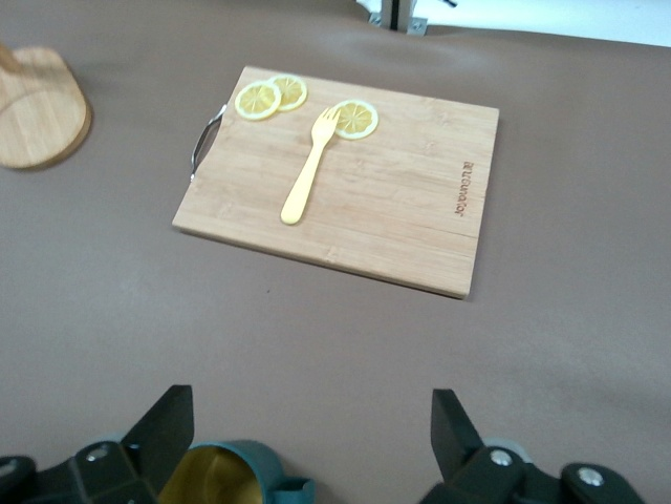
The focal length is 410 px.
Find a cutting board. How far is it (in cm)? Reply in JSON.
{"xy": [392, 214], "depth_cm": 44.1}
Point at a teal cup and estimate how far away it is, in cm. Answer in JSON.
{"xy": [232, 471], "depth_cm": 35.4}
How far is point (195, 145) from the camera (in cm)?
50.6
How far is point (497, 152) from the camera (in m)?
0.481
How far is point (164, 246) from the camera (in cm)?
46.2
